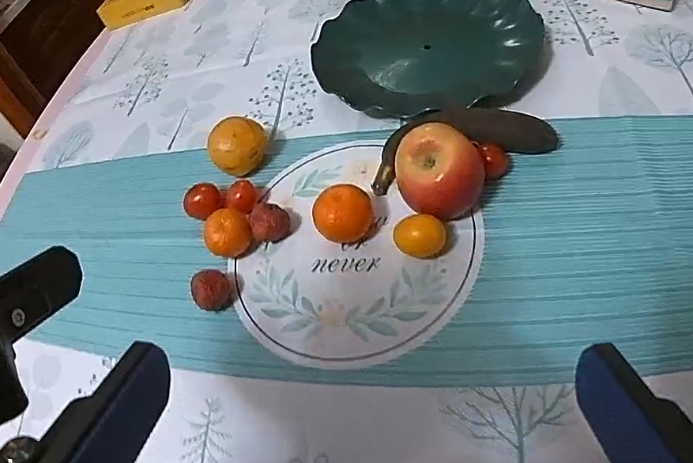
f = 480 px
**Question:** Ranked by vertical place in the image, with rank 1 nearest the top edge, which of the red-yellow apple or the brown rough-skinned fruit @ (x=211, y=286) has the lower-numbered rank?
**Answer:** The red-yellow apple.

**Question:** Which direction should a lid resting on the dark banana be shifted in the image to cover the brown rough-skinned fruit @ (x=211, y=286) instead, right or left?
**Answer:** Left.

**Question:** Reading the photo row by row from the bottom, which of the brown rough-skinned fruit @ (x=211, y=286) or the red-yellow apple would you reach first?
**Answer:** The brown rough-skinned fruit.

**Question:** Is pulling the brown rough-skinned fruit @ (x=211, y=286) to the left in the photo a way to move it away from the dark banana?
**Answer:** Yes.

